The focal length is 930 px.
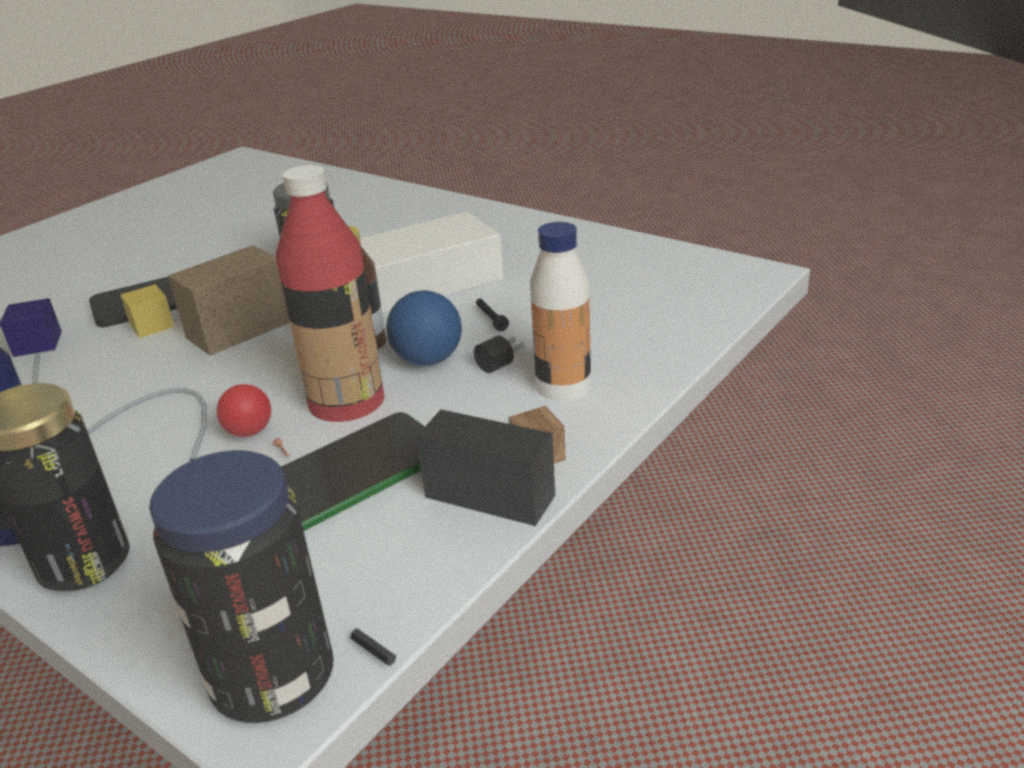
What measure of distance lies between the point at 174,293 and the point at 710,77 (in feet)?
12.479

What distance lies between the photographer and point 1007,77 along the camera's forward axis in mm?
3925

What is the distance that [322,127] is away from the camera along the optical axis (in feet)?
12.929

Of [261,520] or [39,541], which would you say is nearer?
[261,520]

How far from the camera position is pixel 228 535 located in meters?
0.440

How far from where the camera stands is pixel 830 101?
12.453 ft

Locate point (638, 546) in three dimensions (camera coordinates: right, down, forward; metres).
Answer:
(0.223, 0.287, 1.635)

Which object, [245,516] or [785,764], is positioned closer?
[245,516]

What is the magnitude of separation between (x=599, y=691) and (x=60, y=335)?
2.931ft

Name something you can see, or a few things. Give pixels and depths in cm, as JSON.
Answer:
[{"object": "bottle", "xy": [327, 303], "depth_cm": 70.2}, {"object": "block", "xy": [487, 466], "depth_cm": 62.5}]

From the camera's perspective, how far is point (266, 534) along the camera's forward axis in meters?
0.455

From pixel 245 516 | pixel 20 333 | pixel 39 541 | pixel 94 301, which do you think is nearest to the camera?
pixel 245 516

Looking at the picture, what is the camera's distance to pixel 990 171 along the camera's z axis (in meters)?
3.033

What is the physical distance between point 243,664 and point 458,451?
20.7 cm

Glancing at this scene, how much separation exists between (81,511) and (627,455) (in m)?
0.381

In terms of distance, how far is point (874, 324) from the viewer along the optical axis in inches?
88.18

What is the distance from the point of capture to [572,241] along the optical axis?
27.68 inches

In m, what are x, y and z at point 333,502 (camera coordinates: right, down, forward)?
(-0.127, 0.084, 0.658)
